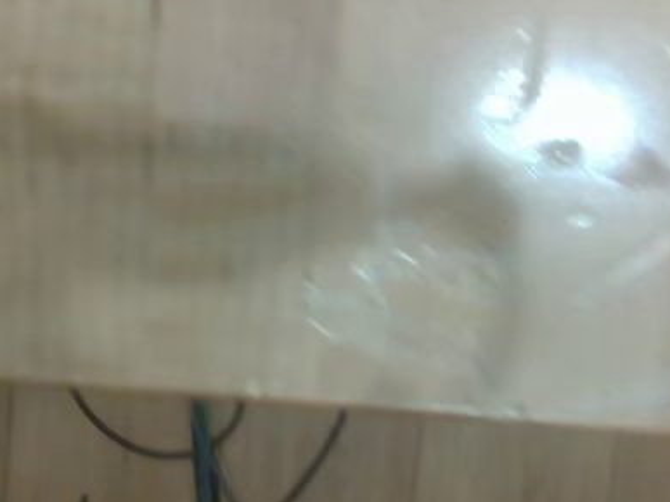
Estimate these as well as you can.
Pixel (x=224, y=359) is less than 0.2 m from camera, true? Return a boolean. false
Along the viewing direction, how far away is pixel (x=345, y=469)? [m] 0.906 m
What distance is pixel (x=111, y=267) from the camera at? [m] 0.262 m
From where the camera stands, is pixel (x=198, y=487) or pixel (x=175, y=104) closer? pixel (x=175, y=104)
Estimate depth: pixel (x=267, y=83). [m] 0.258 m
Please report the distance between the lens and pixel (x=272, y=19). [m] 0.256 m
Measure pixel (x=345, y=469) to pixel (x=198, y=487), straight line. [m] 0.128 m
